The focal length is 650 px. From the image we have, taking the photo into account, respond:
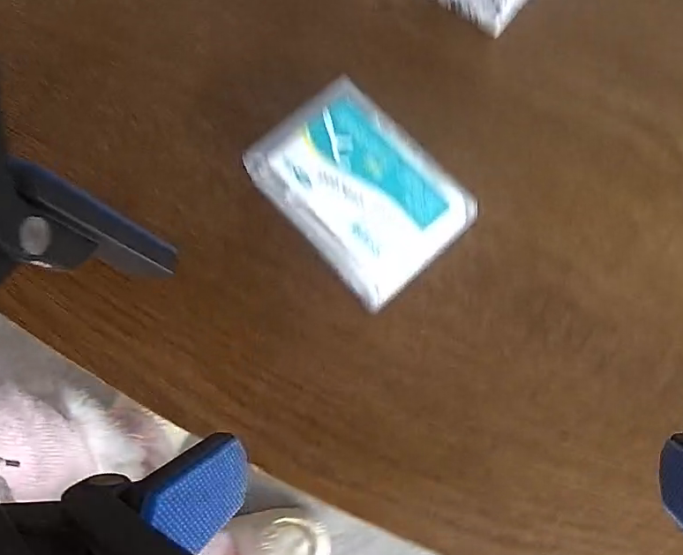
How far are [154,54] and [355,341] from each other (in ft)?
0.494

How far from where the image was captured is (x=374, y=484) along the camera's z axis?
232 millimetres

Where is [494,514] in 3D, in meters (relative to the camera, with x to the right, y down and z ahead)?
(0.055, 0.089, 0.230)

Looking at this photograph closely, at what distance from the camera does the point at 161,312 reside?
24.4 cm

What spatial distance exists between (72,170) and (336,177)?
0.361ft

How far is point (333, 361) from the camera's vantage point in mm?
242

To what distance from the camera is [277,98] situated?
0.867ft

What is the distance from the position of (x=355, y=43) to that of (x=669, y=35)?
157 millimetres

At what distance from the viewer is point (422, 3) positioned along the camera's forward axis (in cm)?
27.8

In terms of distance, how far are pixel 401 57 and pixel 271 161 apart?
0.238 feet

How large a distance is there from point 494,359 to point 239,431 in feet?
0.325

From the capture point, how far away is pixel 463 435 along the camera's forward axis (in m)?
0.237

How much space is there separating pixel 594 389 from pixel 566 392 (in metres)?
0.012

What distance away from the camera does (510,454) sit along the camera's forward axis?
0.772 feet

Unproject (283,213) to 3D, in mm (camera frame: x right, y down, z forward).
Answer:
(-22, -25, 253)

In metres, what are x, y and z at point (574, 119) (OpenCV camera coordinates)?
(0.100, -0.069, 0.268)

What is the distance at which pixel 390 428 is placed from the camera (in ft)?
0.777

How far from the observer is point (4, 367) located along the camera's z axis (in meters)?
0.235
